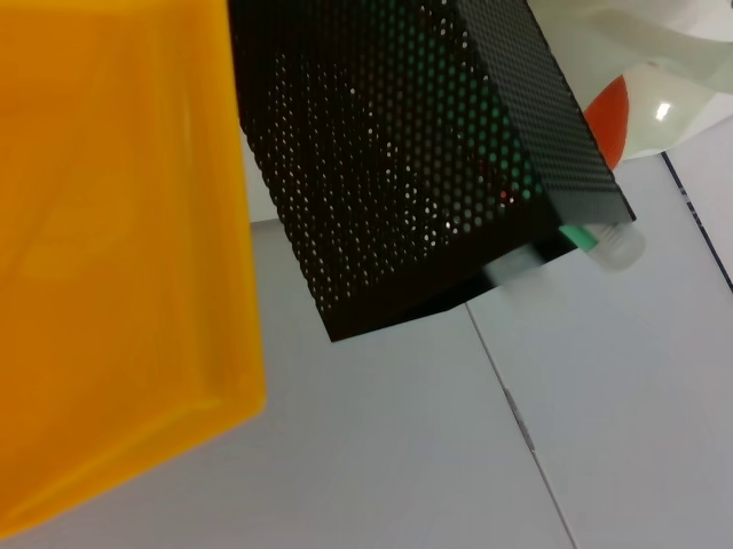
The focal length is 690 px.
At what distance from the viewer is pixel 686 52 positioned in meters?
0.298

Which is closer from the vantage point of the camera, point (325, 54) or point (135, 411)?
point (135, 411)

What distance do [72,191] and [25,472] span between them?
107 millimetres

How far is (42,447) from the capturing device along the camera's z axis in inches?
7.44

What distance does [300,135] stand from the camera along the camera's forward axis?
192 millimetres

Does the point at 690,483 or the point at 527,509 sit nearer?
the point at 527,509

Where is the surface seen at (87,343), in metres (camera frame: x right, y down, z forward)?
(-0.062, 0.015, 0.152)

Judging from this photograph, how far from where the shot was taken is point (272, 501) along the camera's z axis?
38.9 centimetres

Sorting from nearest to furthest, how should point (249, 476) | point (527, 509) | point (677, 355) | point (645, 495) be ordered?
point (249, 476)
point (527, 509)
point (645, 495)
point (677, 355)

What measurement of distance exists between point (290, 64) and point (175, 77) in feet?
0.292

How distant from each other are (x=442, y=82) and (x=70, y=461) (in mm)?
131

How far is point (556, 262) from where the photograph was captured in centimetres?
61.9

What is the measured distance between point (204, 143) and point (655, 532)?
1.844ft

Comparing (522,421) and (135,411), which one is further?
(522,421)

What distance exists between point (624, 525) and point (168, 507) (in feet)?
1.176

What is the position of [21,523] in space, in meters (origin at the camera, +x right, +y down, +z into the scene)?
(-0.119, 0.084, 0.236)

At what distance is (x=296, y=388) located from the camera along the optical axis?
1.386 ft

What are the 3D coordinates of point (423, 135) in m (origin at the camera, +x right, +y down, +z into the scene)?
(0.012, -0.034, 0.169)

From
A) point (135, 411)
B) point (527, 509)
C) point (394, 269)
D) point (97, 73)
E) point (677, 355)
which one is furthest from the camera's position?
point (677, 355)

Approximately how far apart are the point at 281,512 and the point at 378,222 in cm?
26.3

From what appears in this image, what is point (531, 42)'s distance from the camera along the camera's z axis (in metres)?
0.204

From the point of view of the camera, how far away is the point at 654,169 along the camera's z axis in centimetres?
78.8

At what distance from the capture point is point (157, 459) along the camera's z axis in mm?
152
